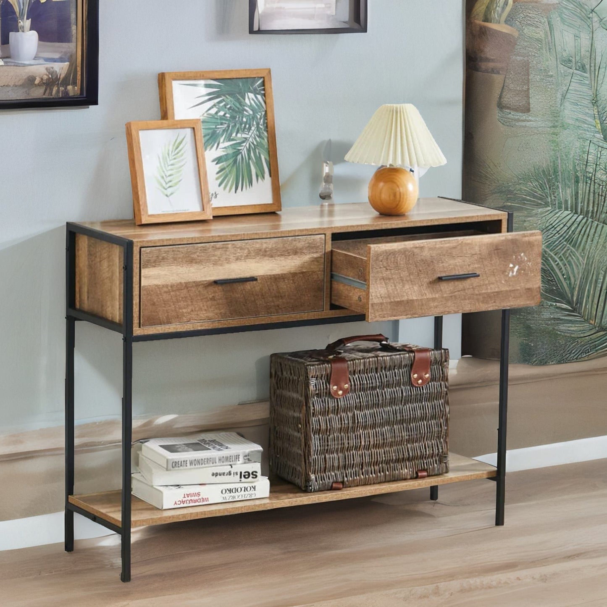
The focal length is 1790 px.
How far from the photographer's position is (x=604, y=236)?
588 cm

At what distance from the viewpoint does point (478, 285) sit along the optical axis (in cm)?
442

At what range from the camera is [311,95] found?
16.3 ft

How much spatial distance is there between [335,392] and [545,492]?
1.13 metres

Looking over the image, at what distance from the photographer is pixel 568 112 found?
5618mm

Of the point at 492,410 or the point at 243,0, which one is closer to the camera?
the point at 243,0

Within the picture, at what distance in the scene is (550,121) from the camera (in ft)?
18.3

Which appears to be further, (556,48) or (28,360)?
(556,48)

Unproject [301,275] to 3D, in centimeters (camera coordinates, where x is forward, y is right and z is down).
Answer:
(437, 0, -7)

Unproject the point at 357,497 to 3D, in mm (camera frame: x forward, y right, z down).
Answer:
(5226, 158, 566)

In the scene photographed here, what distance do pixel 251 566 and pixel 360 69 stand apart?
147 centimetres

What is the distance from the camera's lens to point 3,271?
444 centimetres

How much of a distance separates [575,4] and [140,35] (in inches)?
64.1

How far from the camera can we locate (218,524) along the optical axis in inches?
195

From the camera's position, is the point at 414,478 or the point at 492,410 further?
the point at 492,410

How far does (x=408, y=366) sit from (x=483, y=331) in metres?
0.92

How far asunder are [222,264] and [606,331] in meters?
2.19

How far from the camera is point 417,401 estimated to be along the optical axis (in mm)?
4837

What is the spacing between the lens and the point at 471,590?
14.0ft

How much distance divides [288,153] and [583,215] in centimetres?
128

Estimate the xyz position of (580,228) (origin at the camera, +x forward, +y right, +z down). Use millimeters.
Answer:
(5822, 900, -244)
